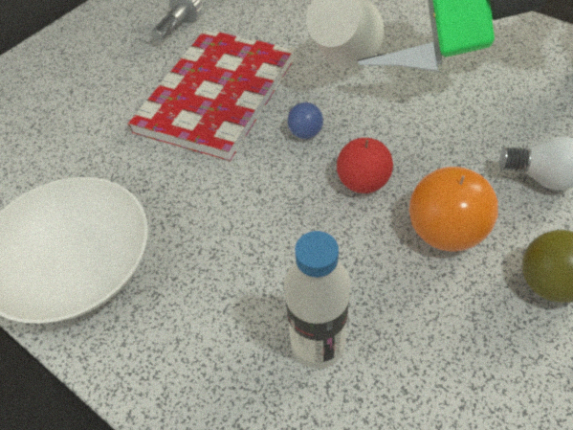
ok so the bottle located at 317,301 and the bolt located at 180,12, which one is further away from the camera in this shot the bolt
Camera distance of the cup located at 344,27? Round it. around 0.58 m
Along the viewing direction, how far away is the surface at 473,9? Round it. around 0.57 m
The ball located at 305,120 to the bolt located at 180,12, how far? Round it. around 0.29 m
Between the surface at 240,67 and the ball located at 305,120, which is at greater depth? the surface at 240,67
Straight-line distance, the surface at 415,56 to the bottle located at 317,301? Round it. around 0.34 m
